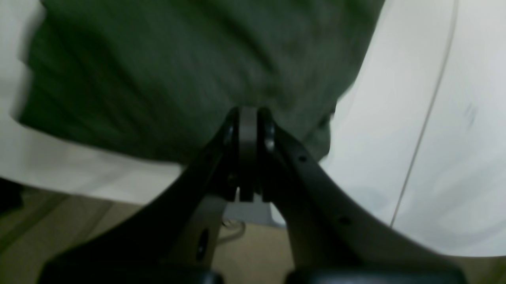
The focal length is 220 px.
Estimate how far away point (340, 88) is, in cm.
15.9
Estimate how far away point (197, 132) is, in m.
0.16
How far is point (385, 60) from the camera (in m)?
0.16
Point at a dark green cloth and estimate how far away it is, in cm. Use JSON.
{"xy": [146, 65], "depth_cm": 14.9}
